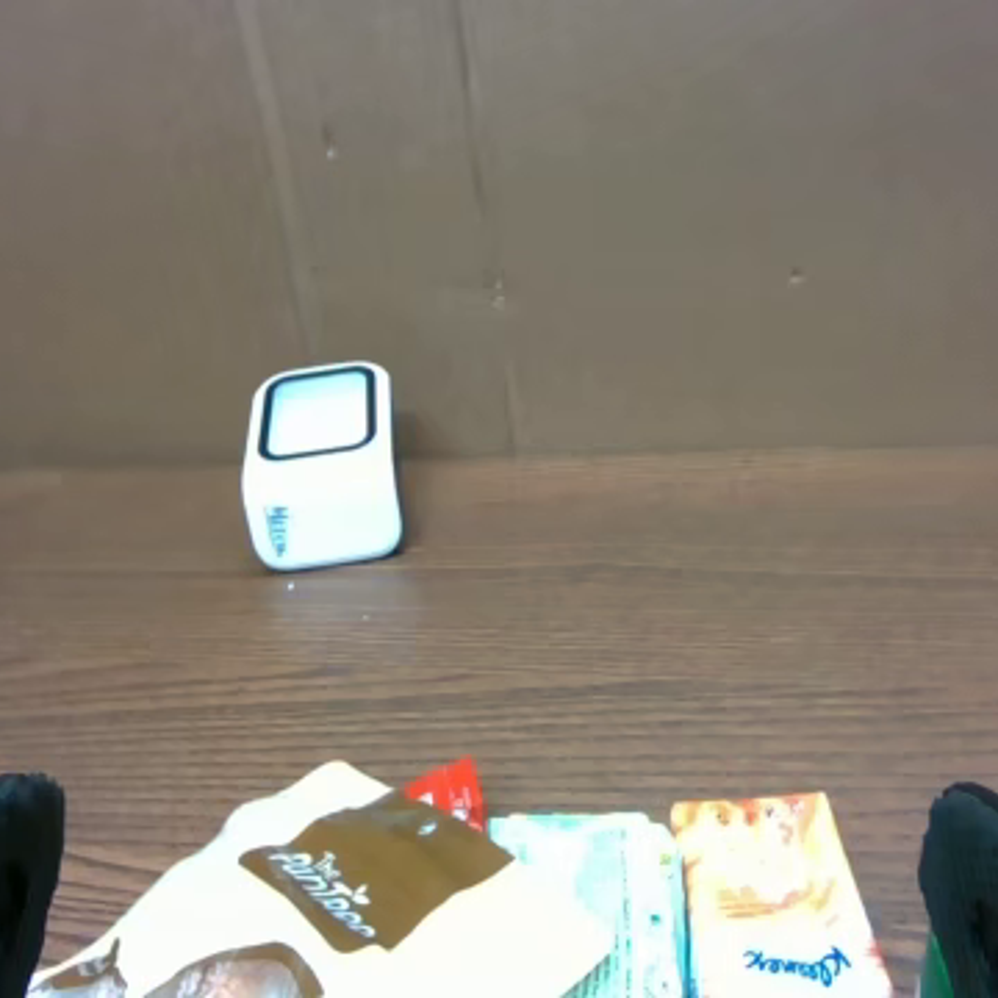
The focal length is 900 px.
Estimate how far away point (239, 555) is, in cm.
56.8
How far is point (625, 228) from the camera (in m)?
0.565
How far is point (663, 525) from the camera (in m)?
0.530
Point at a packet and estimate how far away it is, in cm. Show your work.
Pixel: (777, 918)
Endpoints: (691, 911), (854, 889)
Span in pixels = √((854 - 691)² + (911 - 889)²) = 164 px
Physical span ≈ 4.8 cm
Depth = focal length · physical span / span in pixels = 900 · 4.8 / 164 = 26.3 cm
